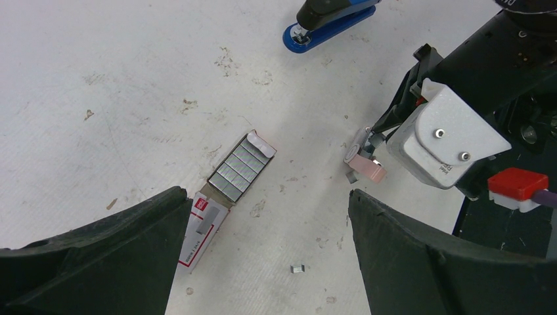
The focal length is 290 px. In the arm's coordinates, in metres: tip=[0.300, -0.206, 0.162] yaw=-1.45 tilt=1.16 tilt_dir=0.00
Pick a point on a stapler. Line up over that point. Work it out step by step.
Stapler: pixel (326, 16)
Going straight down, the gripper lands at: (234, 213)
Error right in the image ≈ 0.085 m
Error up in the image ≈ 0.210 m
Image right, in the arm's axes = (cos(yaw), sin(yaw)) = (cos(-1.45), sin(-1.45)) = (0.121, -0.993)
Image up, in the arm's axes = (-sin(yaw), cos(yaw)) = (0.993, 0.121)
Move = error right · image right + error up · image up = 0.085 · (0.121, -0.993) + 0.210 · (0.993, 0.121) = (0.219, -0.059) m
Target = tip + move = (0.300, -0.206) + (0.219, -0.059) = (0.519, -0.265) m
Length of the move = √(0.219² + (-0.059)²) = 0.227 m
Already lined up (within 0.02 m)? 0.227 ≥ 0.02, so no
